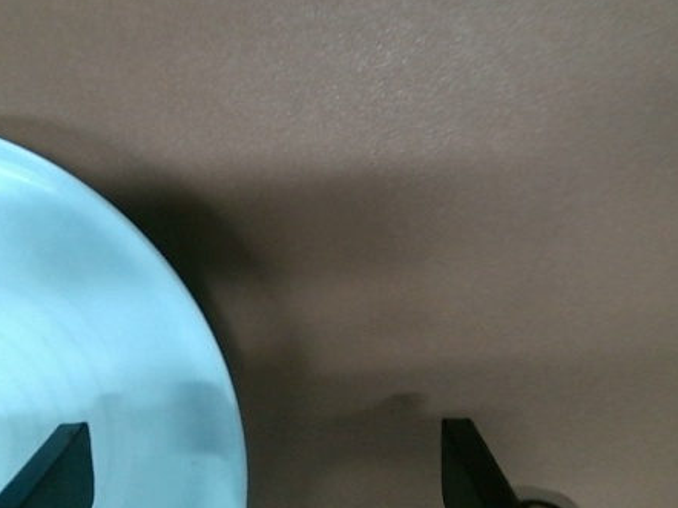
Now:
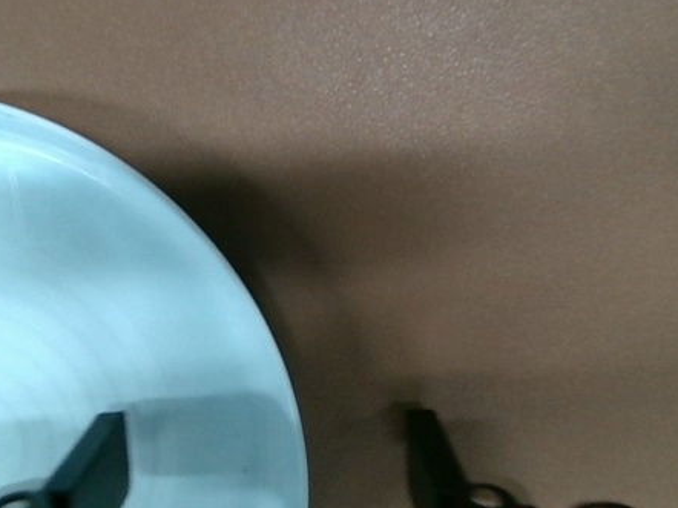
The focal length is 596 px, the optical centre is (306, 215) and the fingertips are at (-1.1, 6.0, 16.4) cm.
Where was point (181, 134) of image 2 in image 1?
[137, 156]
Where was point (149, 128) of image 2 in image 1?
[108, 150]
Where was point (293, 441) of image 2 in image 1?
[235, 434]
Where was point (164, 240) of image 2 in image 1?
[121, 252]
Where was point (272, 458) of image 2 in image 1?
[219, 447]
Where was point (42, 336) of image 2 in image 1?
[7, 340]
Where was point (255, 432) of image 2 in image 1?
[204, 426]
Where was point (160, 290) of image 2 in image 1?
[119, 298]
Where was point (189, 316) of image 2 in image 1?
[145, 322]
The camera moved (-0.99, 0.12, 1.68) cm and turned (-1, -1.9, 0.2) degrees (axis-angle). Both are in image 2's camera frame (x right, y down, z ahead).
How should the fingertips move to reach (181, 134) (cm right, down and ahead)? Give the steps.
In image 1: (137, 156)
Lens distortion: small
With the camera's turn undone = (137, 156) rotated by (1, 1.9, -0.2) degrees = (158, 147)
Shift in x = 158 − 181 = -23 px
Pixels from centre = 158 − 306 = -148 px
Depth = (focal length × move right − pixels from centre × move ahead) ÷ shift = (596 × (-0.99) − (-148) × 1.68) ÷ (-23) = (-590.04 − (-248.64)) ÷ (-23) = -341.4 ÷ (-23) = 14.8 cm
Right of the camera = (x − centre x) × depth ÷ focal length = (181 − 306) × 14.8 ÷ 596 = -3.1 cm
Down from the camera = (y − centre y) × depth ÷ focal length = (134 − 215) × 14.8 ÷ 596 = -2.0 cm
Offset = (right, down, depth) − fingertips = (-3.1, -2.0, 14.8) − (-1.1, 6.0, 16.4) = (-2.0, -8.0, -1.6) cm
Between the fingers? no
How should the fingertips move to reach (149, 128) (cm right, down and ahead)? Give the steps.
In image 1: (108, 150)
Lens distortion: small
With the camera's turn undone = (108, 150) rotated by (1, 1.9, -0.2) degrees = (129, 141)
Shift in x = 129 − 149 = -20 px
Pixels from centre = 129 − 306 = -177 px
Depth = (focal length × move right − pixels from centre × move ahead) ÷ shift = (596 × (-0.99) − (-177) × 1.68) ÷ (-20) = (-590.04 − (-297.36)) ÷ (-20) = -292.68 ÷ (-20) = 14.6 cm
Right of the camera = (x − centre x) × depth ÷ focal length = (149 − 306) × 14.6 ÷ 596 = -3.8 cm
Down from the camera = (y − centre y) × depth ÷ focal length = (128 − 215) × 14.6 ÷ 596 = -2.1 cm
Offset = (right, down, depth) − fingertips = (-3.8, -2.1, 14.6) − (-1.1, 6.0, 16.4) = (-2.7, -8.1, -1.8) cm
Between the fingers? no
